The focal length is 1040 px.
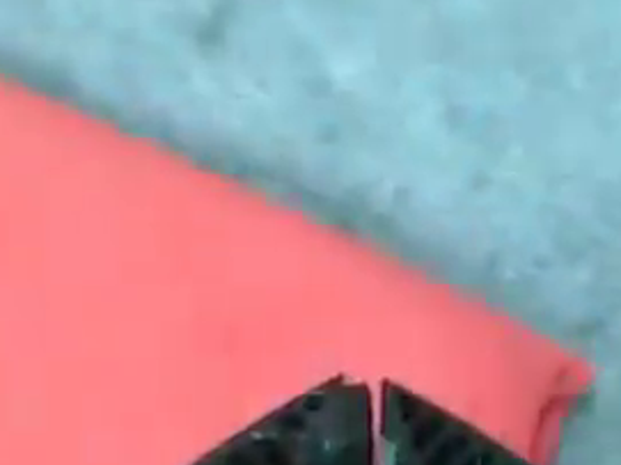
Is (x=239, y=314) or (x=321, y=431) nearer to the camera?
(x=321, y=431)

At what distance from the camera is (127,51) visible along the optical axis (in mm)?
187

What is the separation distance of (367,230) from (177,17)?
5.0cm

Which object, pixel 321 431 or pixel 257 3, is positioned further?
pixel 257 3

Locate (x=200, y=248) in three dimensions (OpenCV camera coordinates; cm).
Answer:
(-1.9, 0.3, 18.6)

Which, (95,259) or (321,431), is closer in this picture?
(321,431)

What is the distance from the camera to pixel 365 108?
18.9 centimetres

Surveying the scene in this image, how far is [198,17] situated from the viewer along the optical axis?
187 mm

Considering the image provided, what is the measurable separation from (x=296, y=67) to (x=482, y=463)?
0.10 metres

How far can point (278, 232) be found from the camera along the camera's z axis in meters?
0.18

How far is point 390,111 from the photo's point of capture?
0.622 feet

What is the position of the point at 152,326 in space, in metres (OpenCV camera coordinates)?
(-0.028, 0.017, 0.188)

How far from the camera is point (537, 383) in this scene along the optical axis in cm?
18.7

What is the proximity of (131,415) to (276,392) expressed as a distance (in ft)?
0.08

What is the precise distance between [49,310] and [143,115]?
0.124 feet

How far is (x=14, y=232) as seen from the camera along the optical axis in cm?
18.7

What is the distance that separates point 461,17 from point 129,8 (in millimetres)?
58

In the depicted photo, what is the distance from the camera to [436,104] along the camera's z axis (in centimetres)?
19.0

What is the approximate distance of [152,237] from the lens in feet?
0.61

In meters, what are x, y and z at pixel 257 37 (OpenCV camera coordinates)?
(-0.009, -0.034, 0.188)

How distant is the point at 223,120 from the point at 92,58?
0.079ft
